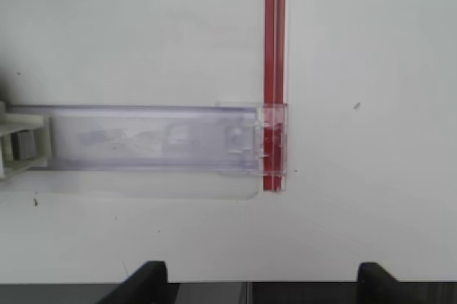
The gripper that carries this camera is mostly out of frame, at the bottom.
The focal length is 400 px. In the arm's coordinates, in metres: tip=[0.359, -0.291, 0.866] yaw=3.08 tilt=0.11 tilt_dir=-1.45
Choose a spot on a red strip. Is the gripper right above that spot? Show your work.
Red strip: at (274, 151)
Going straight down, the gripper lands at: (265, 191)
Gap right in the image ≈ 0.005 m
Gap up in the image ≈ 0.023 m
Image right, in the arm's axes = (cos(yaw), sin(yaw)) = (cos(3.08), sin(3.08)) = (-0.998, 0.062)
Image up, in the arm's axes = (-sin(yaw), cos(yaw)) = (-0.062, -0.998)
Move = gap right × image right + gap up × image up = 0.005 × (-0.998, 0.062) + 0.023 × (-0.062, -0.998) = (-0.006, -0.023) m
Target = tip + move = (0.359, -0.291) + (-0.006, -0.023) = (0.353, -0.314) m
Distance to move = √((-0.006)² + (-0.023)²) = 0.024 m
Lined up (within 0.02 m)? 0.024 ≥ 0.02, so no
